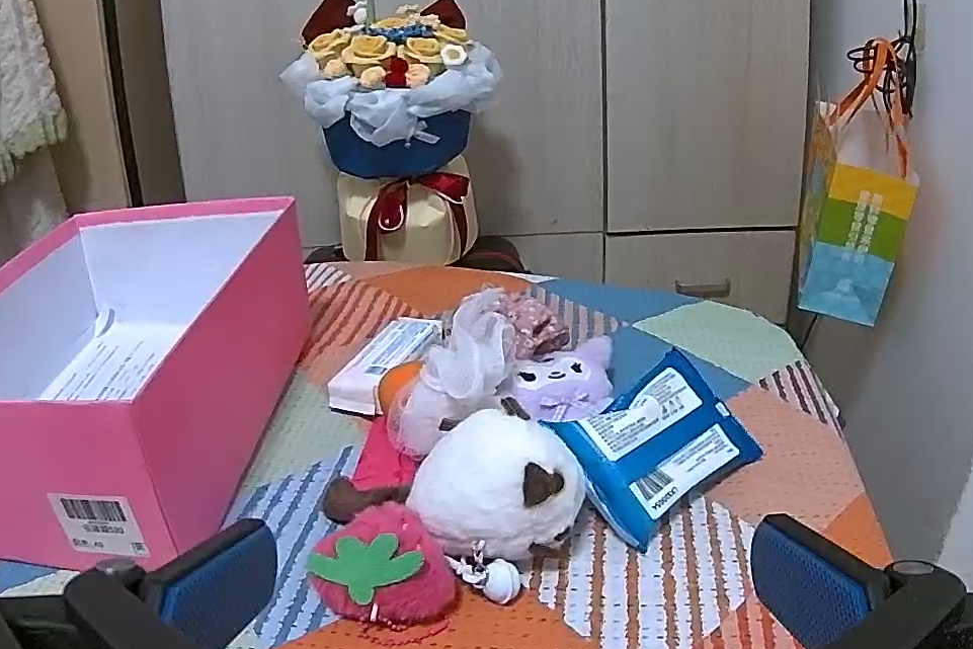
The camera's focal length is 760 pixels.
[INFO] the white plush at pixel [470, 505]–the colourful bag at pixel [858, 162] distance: 665 millimetres
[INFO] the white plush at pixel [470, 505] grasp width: 72 millimetres
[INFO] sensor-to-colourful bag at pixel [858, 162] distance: 771 millimetres
